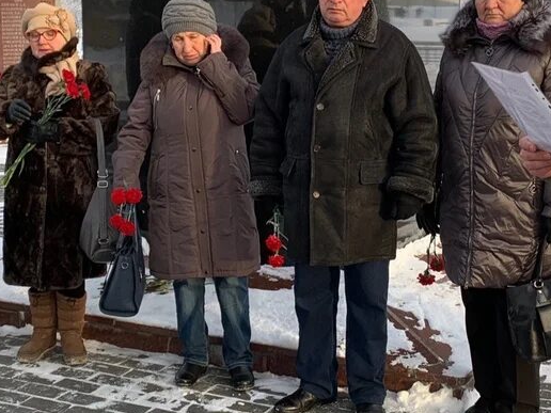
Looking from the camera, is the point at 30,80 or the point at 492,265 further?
the point at 30,80

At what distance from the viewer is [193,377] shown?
14.7ft

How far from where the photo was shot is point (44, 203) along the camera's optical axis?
14.9 ft

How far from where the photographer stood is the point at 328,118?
3761 millimetres

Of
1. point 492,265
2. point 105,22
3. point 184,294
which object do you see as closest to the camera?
point 492,265

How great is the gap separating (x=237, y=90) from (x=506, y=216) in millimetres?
1273

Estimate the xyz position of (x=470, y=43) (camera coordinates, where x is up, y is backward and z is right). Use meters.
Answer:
(0.62, -3.84, 0.74)

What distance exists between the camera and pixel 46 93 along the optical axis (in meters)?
4.57

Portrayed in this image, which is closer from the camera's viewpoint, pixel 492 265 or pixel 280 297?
pixel 492 265

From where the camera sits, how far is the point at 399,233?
232 inches

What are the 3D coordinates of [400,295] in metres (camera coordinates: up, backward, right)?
(-0.44, -5.14, 0.63)

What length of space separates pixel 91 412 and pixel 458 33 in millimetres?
2084

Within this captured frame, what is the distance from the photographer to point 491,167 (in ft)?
12.3

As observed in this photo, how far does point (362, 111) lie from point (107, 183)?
1267 mm

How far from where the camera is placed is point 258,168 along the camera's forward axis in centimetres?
397

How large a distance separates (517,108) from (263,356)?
2.39m

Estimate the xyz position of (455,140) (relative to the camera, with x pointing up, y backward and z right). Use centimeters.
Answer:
(25, -384, 68)

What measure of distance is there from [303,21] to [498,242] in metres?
1.95

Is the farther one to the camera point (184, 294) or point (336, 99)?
point (184, 294)

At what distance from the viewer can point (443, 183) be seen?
154 inches

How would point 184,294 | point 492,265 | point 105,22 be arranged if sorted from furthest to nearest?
point 105,22 → point 184,294 → point 492,265

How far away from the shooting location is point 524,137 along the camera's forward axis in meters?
2.54

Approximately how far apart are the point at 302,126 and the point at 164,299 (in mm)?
1743
